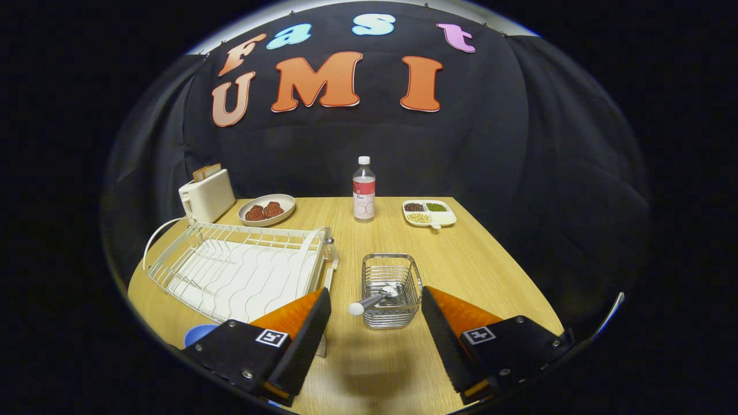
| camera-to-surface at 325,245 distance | 319 mm |
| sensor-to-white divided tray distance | 524 mm |
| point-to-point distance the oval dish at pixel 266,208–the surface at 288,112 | 426 mm |
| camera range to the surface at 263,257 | 346 mm |
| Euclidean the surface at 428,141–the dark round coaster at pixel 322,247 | dark round coaster not visible |
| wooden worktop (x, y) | 478,259 |
